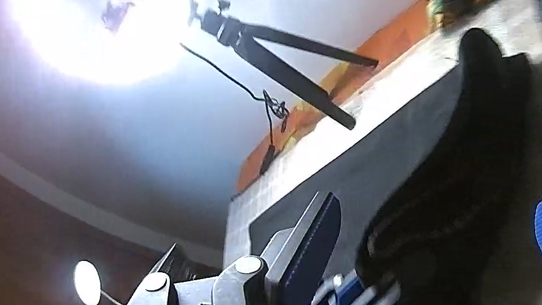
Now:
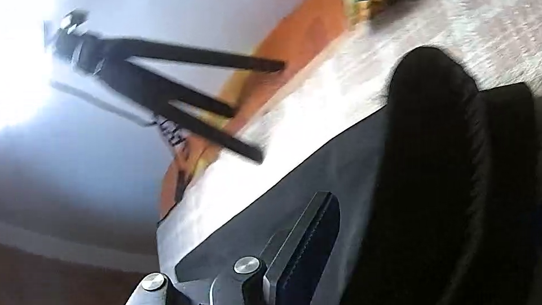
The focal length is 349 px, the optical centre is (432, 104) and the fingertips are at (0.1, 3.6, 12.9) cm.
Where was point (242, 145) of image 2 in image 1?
[341, 113]
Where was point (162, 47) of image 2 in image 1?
[291, 35]
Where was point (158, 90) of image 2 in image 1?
[284, 64]
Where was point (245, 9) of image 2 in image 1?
[352, 20]
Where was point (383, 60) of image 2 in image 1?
[449, 52]
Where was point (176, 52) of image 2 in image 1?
[301, 40]
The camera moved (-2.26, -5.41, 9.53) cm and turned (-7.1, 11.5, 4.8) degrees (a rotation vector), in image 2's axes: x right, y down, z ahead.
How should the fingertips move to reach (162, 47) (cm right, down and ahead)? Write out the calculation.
In image 1: (291, 35)
Lens distortion: too large to triangulate
Estimated depth ≈ 20.3 cm
Right of the camera ≈ -20.4 cm
Down from the camera ≈ -4.4 cm
From the fingertips = (right, down, depth) − fingertips = (-20.4, -4.4, 20.3) − (0.1, 3.6, 12.9) = (-20.5, -8.0, 7.4) cm
Would closing now pinch that exact spot? no
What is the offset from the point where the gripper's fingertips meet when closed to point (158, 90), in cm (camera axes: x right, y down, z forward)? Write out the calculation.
In image 1: (284, 64)
Lens distortion: significant, but it mostly cancels in the depth
Without the rotation = (284, 64) rotated by (7.1, -11.5, -4.8) degrees = (182, 29)
Parallax in y = 29 − 90 = -61 px
Pixels from centre = 29 − 104 = -75 px
Depth = (focal length × move down − pixels from centre × move ahead) / parallax = (349 × (-5.41) − (-75) × 9.53) / (-61) = (-1888.09 − (-714.75)) / (-61) = -1173.34 / (-61) = 19.2 cm
Right of the camera ≈ -19.6 cm
Down from the camera ≈ -1.1 cm
From the fingertips = (right, down, depth) − fingertips = (-19.6, -1.1, 19.2) − (0.1, 3.6, 12.9) = (-19.7, -4.7, 6.3) cm
Would closing now pinch that exact spot? no
